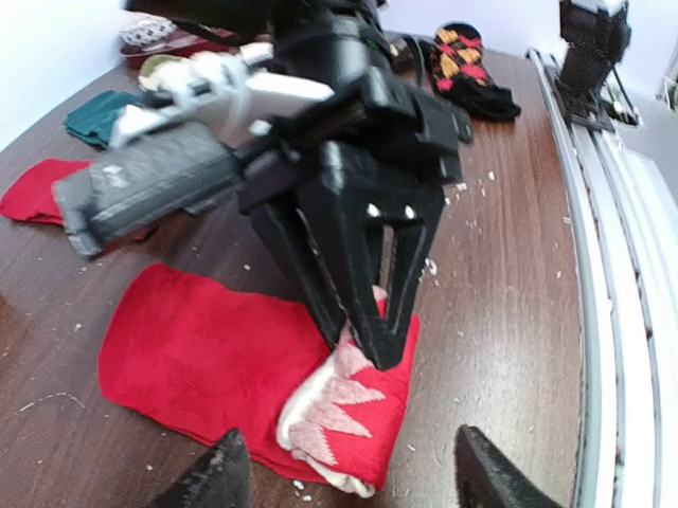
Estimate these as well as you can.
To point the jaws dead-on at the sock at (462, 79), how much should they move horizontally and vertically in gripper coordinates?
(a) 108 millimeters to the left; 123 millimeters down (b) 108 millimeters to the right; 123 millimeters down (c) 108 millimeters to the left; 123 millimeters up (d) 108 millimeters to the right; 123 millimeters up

d

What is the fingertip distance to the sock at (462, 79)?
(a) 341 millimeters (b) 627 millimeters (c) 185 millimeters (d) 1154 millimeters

a

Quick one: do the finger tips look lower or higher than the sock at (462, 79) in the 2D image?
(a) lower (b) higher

a

